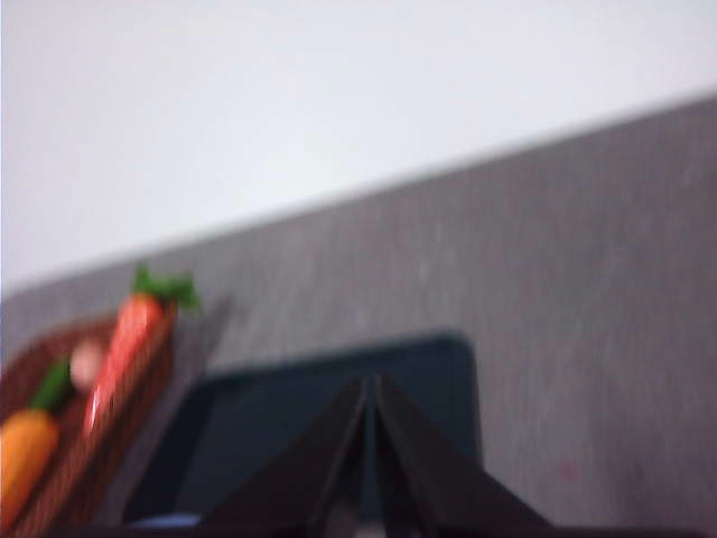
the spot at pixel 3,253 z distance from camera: 0.947 metres
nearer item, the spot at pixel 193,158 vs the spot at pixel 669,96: the spot at pixel 669,96
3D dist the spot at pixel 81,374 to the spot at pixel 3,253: 0.599 metres
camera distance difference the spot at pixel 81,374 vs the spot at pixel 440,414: 0.156 metres
